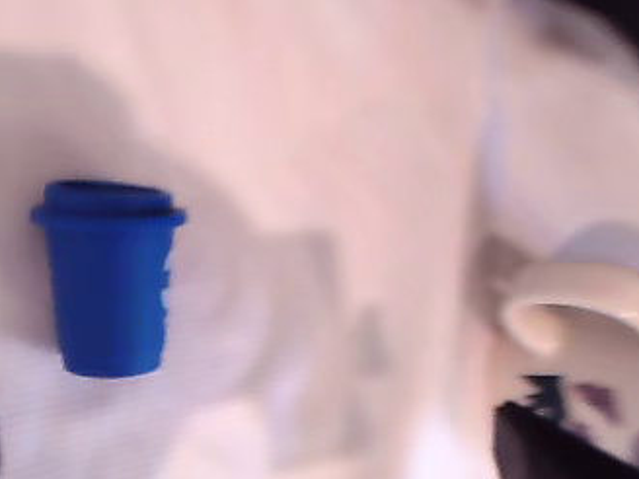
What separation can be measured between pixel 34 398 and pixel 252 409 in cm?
6.3

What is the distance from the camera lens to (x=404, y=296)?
0.28 metres

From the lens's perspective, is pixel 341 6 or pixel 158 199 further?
pixel 341 6

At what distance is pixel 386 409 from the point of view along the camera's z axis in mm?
272

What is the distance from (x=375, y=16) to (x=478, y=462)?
148 mm

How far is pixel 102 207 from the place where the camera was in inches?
7.85

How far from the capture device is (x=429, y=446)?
280mm

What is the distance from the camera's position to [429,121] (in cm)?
30.1

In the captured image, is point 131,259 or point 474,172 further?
point 474,172

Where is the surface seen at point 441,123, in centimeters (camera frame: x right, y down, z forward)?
(4.1, -3.9, 30.4)

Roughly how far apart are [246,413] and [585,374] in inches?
3.99

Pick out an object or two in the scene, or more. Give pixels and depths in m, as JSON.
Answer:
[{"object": "capsule", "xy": [110, 277], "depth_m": 0.197}]

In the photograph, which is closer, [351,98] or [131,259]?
[131,259]

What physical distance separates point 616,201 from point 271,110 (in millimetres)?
159

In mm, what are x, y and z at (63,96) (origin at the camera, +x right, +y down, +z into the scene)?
(-65, -37, 220)

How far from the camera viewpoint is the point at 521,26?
335 mm

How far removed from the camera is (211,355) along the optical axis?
9.34 inches

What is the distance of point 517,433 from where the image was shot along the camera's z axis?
12.9 cm
